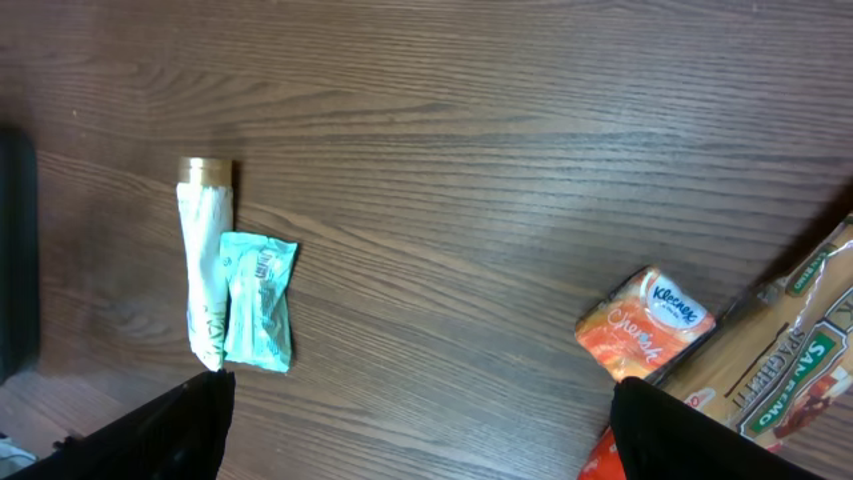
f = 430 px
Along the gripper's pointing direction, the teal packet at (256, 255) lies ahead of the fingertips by 28.7 centimeters.
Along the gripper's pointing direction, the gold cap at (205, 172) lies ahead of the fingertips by 31.7 centimeters.
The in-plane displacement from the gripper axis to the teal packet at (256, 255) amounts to 15.7 centimeters to the left and 11.1 centimeters down.
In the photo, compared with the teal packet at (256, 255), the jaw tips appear lower.
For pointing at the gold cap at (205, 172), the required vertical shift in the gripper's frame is down.
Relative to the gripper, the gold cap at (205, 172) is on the left.
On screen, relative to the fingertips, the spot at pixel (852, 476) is lower.
